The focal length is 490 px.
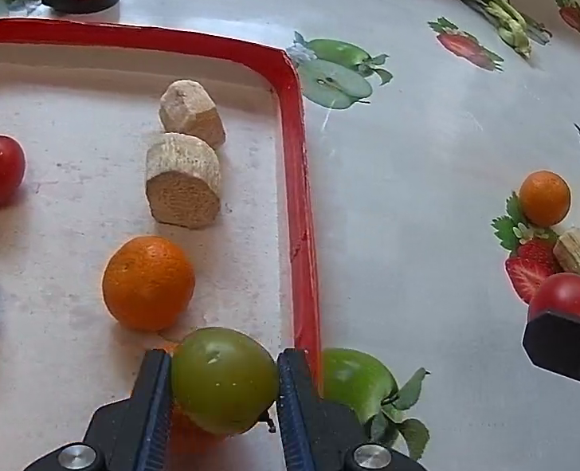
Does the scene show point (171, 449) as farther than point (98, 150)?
No

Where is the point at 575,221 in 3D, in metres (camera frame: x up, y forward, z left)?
(0.010, 0.302, -0.201)

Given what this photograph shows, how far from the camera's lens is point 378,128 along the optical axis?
302 millimetres

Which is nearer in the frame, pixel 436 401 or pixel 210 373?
pixel 210 373

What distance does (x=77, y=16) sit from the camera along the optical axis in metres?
0.317

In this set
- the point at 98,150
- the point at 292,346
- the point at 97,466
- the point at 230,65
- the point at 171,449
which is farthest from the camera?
the point at 230,65

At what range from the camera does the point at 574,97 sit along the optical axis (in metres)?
0.435

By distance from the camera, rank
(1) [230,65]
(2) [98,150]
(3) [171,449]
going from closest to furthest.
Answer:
1. (3) [171,449]
2. (2) [98,150]
3. (1) [230,65]

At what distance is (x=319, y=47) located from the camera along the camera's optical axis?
35.0 centimetres

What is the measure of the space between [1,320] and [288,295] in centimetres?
11.8

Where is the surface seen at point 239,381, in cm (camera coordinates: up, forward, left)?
(-3.4, 11.0, 1.1)

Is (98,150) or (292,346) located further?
(98,150)

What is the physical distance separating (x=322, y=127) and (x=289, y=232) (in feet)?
0.321

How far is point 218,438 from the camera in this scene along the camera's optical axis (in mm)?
164

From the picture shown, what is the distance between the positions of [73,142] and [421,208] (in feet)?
0.621

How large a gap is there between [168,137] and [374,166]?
0.406ft

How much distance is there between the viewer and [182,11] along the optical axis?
1.130ft

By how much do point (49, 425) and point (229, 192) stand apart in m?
0.136

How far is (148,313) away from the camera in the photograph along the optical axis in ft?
0.546

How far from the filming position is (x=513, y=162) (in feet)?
1.055

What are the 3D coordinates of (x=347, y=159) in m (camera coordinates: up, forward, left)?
(0.043, 0.277, -0.033)

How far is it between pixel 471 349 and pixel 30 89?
276 millimetres

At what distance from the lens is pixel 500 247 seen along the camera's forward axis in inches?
10.40
